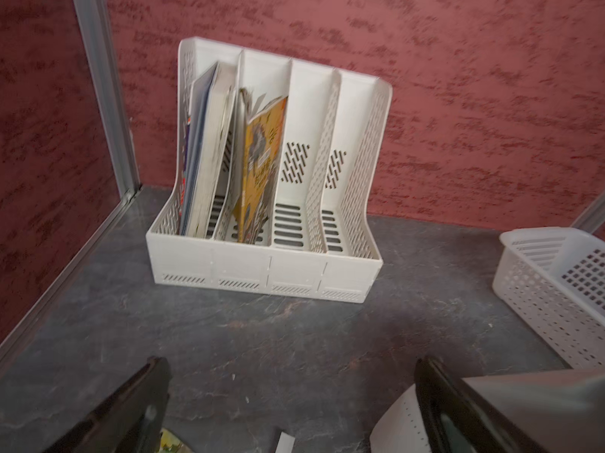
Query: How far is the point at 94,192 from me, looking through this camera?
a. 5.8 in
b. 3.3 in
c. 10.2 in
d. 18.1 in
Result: d
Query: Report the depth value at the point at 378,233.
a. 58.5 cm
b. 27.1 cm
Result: a
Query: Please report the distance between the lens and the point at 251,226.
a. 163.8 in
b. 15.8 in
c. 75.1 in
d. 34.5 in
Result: b
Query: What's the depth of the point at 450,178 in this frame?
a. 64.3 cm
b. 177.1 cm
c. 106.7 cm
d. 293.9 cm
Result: a
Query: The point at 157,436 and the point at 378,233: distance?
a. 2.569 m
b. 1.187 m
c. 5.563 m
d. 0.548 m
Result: d
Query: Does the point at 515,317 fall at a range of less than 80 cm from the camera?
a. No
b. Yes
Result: b
